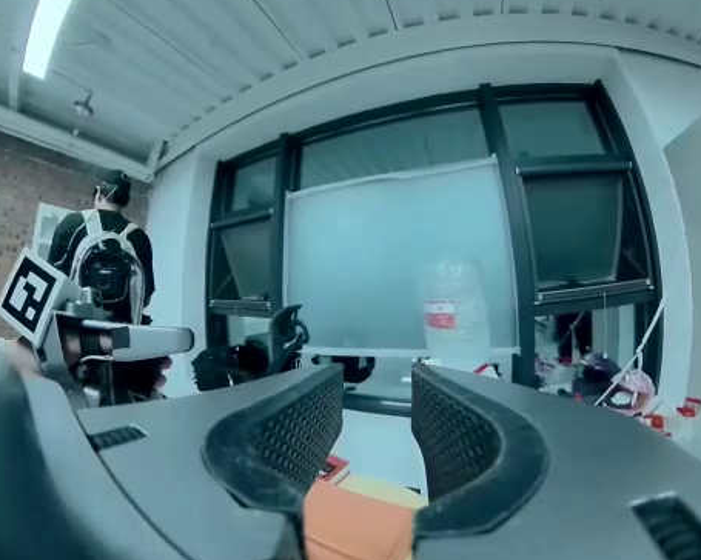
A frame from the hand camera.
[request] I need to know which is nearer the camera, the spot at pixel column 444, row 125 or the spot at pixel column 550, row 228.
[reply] spot at pixel column 550, row 228
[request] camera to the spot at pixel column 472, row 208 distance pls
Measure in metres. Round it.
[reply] 1.3
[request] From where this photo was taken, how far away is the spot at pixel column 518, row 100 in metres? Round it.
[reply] 1.1
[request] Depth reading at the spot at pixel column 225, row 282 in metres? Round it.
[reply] 2.3
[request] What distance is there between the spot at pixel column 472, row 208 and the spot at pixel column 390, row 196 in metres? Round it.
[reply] 0.6
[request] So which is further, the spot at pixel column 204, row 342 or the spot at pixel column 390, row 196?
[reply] spot at pixel column 204, row 342
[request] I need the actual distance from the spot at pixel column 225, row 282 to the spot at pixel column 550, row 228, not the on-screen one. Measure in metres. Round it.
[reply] 2.8
